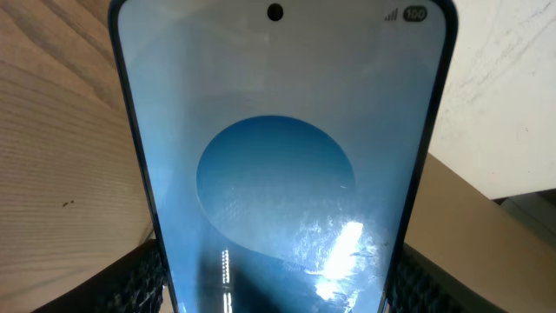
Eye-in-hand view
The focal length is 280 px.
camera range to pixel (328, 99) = 6.8 centimeters
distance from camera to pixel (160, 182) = 7.8 centimeters
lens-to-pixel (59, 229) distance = 23.5 centimeters
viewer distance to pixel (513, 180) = 58.7 centimeters
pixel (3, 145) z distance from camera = 15.8 centimeters
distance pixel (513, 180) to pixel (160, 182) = 73.2 centimeters
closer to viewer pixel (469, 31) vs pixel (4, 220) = Pixel (4, 220)
